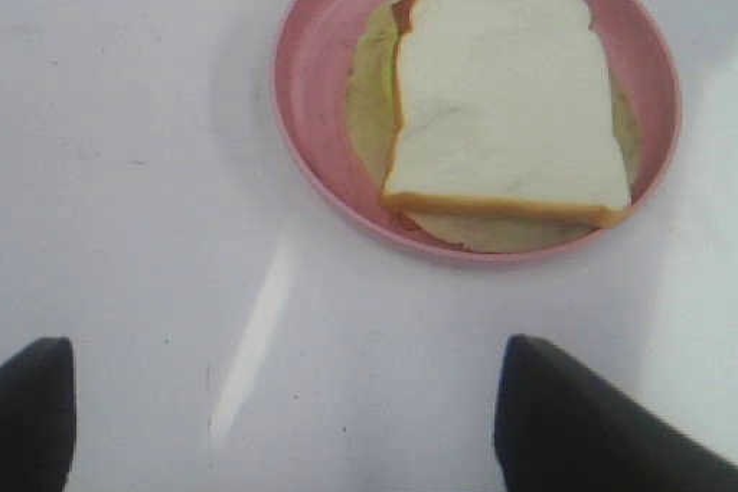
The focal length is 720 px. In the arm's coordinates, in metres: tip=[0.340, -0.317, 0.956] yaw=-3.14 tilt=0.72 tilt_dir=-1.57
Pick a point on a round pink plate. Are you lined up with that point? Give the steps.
Round pink plate: pixel (317, 72)
Where the gripper would land if lowered vertically: (276, 441)
Gap right in the image ≈ 0.022 m
Gap up in the image ≈ 0.194 m
Image right, in the arm's axes = (cos(yaw), sin(yaw)) = (cos(-3.14), sin(-3.14)) = (-1.000, -0.002)
Image up, in the arm's axes = (-sin(yaw), cos(yaw)) = (0.002, -1.000)
Move = gap right × image right + gap up × image up = 0.022 × (-1.000, -0.002) + 0.194 × (0.002, -1.000) = (-0.022, -0.194) m
New position = tip + move = (0.340, -0.317) + (-0.022, -0.194) = (0.318, -0.511) m
Length of the move = √((-0.022)² + (-0.194)²) = 0.195 m
Lined up (within 0.02 m)? 0.195 ≥ 0.02, so no
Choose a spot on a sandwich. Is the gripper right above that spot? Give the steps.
Sandwich: pixel (503, 100)
Where the gripper would land if lowered vertically: (276, 441)
Gap right in the image ≈ 0.106 m
Gap up in the image ≈ 0.151 m
Image right, in the arm's axes = (cos(yaw), sin(yaw)) = (cos(-3.14), sin(-3.14)) = (-1.000, -0.002)
Image up, in the arm's axes = (-sin(yaw), cos(yaw)) = (0.002, -1.000)
Move = gap right × image right + gap up × image up = 0.106 × (-1.000, -0.002) + 0.151 × (0.002, -1.000) = (-0.106, -0.151) m
New position = tip + move = (0.340, -0.317) + (-0.106, -0.151) = (0.234, -0.468) m
Length of the move = √((-0.106)² + (-0.151)²) = 0.184 m
Lined up (within 0.02 m)? 0.184 ≥ 0.02, so no
